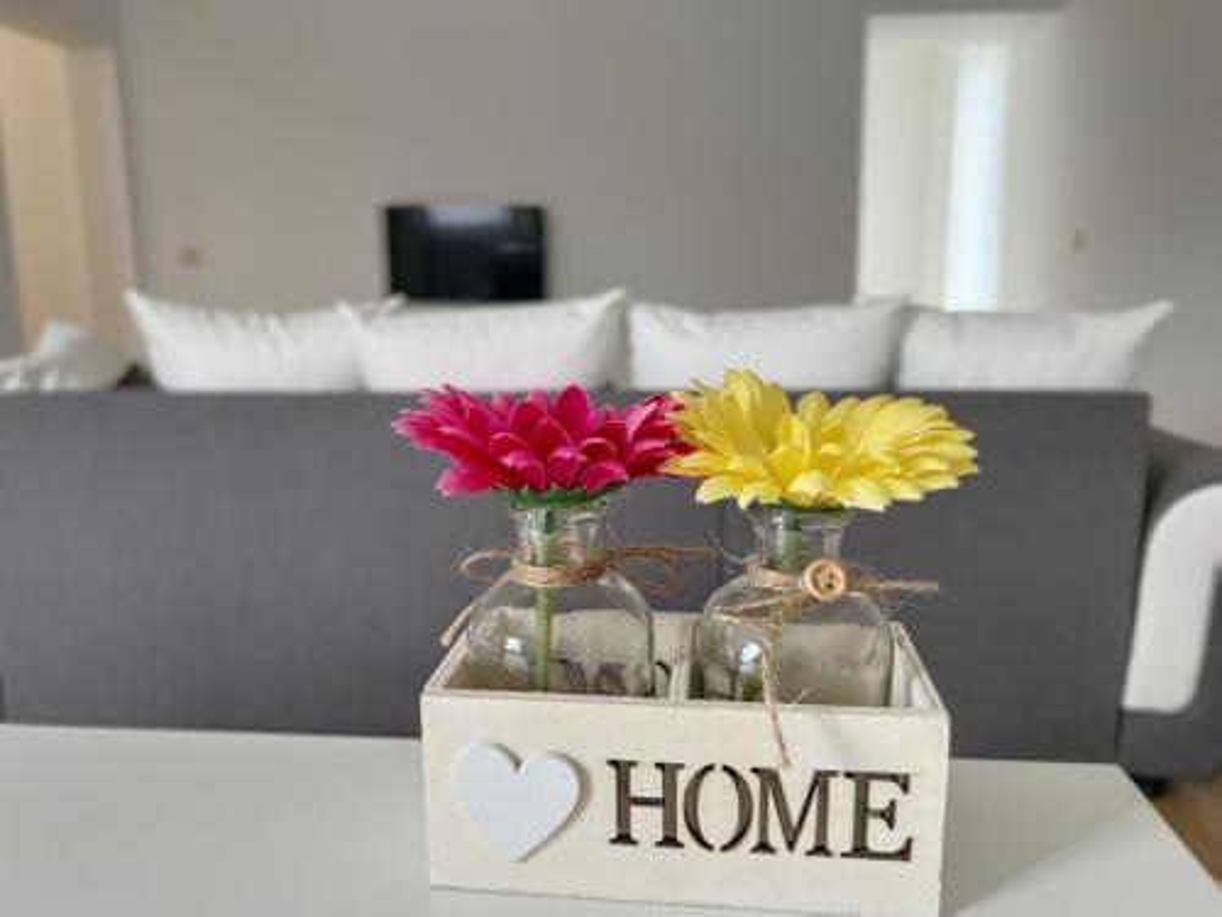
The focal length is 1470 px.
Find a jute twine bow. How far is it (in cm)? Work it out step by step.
Position in the image: (580, 573)
Opposite edges: (468, 578), (714, 556)
Apparent size = √((714 − 468)² + (578 − 556)²) = 247 px
Physical size ≈ 8.3 cm
Distance from the camera = focal length × physical size / apparent size = 1470 × 8.3 / 247 = 49.4 cm
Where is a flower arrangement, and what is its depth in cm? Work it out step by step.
Position in the image: (815, 446)
Opposite edges: (678, 434), (973, 458)
Apparent size = √((973 − 678)² + (458 − 434)²) = 296 px
Physical size ≈ 9.4 cm
Distance from the camera = focal length × physical size / apparent size = 1470 × 9.4 / 296 = 46.7 cm
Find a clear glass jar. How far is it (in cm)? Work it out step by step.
Position in the image: (795, 624)
Opposite edges: (751, 509), (832, 703)
Apparent size = √((832 − 751)² + (703 − 509)²) = 210 px
Physical size ≈ 6.9 cm
Distance from the camera = focal length × physical size / apparent size = 1470 × 6.9 / 210 = 48.3 cm
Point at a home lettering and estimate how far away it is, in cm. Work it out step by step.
Position in the image: (761, 810)
Opposite edges: (617, 803), (895, 817)
Apparent size = √((895 − 617)² + (817 − 803)²) = 278 px
Physical size ≈ 8.9 cm
Distance from the camera = focal length × physical size / apparent size = 1470 × 8.9 / 278 = 47.1 cm
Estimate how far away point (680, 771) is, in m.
0.47
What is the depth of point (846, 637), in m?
0.48
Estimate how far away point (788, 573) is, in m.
0.48
